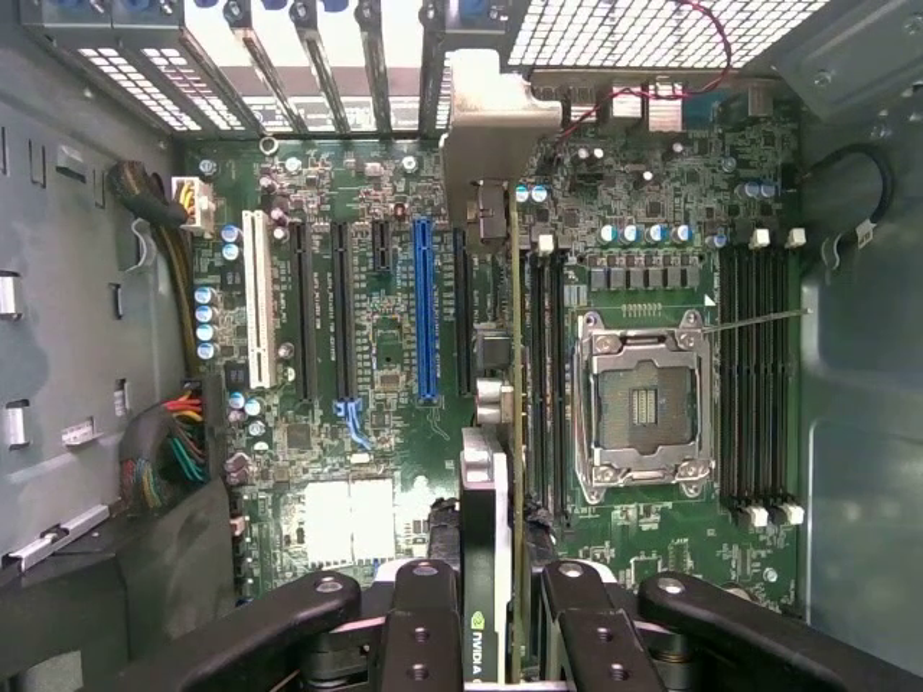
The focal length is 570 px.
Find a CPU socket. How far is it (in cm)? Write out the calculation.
Pixel: (642, 405)
Opposite edges: (640, 329), (644, 483)
Size in pixels = sqrt((644 - 640)**2 + (483 - 329)**2) = 154 px
Actual size ~ 8.3 cm
Distance from the camera = focal length * actual size / size in pixels = 570 * 8.3 / 154 = 30.7 cm
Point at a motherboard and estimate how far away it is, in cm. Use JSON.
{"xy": [377, 362], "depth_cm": 29.3}
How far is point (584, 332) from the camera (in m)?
0.300
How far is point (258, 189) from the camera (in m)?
0.284
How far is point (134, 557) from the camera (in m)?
0.183
